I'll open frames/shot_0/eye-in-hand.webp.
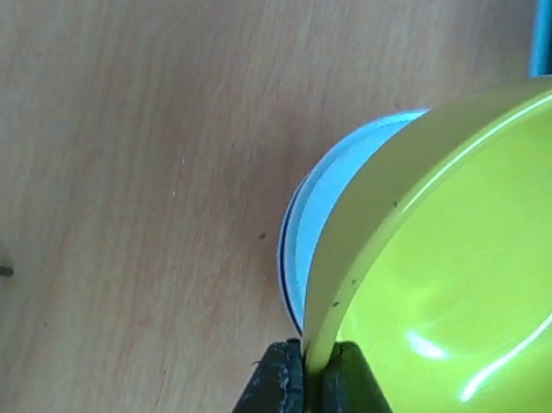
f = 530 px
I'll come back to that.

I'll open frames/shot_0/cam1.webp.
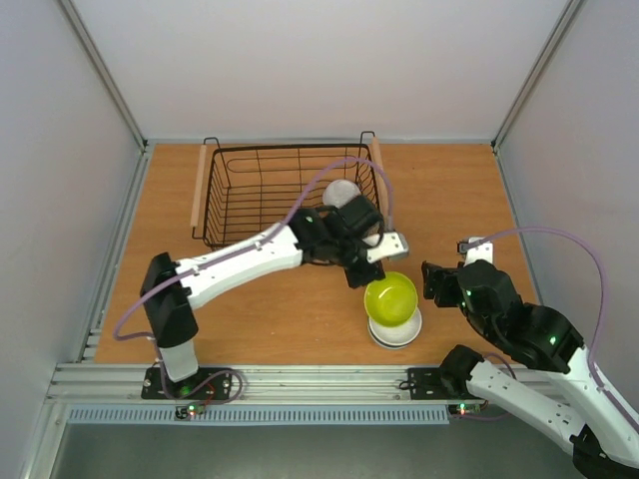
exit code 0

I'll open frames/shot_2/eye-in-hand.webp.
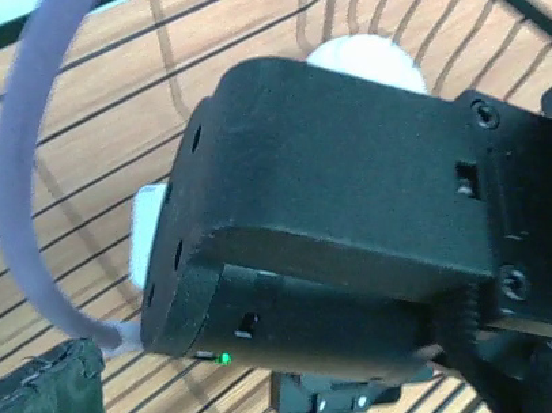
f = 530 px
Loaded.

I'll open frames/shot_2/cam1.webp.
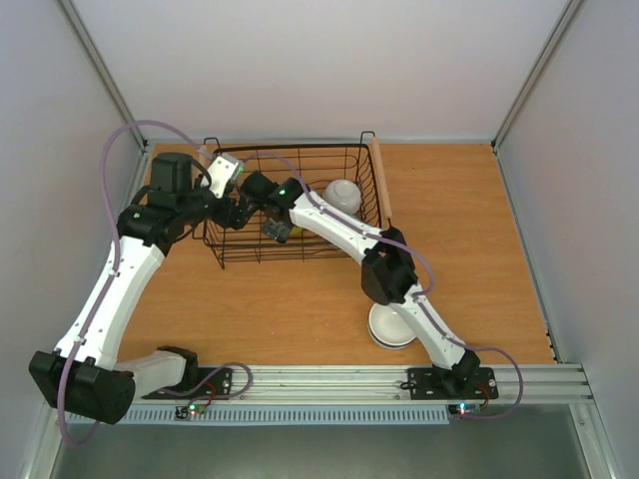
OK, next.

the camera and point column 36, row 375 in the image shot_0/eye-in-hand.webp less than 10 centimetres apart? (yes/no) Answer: No
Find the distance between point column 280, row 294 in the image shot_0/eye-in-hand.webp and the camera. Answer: 29.2 centimetres
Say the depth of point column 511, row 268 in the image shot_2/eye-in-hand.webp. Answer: 9.9 centimetres
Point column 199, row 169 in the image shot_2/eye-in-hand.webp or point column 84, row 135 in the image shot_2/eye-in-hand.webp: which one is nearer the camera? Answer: Point column 199, row 169 in the image shot_2/eye-in-hand.webp
